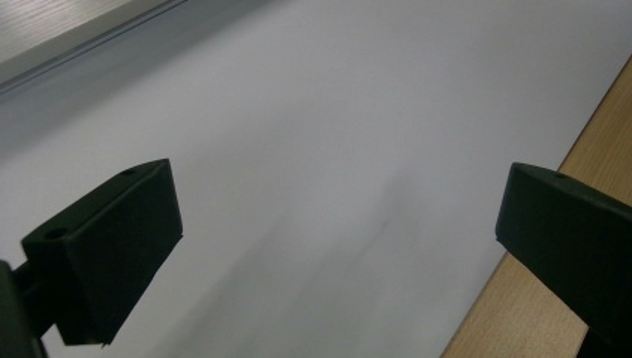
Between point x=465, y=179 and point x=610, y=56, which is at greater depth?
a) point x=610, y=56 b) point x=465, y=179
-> a
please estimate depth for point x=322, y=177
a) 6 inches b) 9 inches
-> a
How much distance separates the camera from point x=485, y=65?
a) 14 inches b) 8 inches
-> b
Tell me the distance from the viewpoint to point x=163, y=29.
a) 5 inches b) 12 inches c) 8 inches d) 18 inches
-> c
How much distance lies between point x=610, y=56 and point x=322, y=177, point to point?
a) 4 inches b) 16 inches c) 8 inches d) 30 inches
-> c
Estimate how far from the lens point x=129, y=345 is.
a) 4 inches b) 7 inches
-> a
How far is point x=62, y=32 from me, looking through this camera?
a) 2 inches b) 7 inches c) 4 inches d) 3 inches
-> b
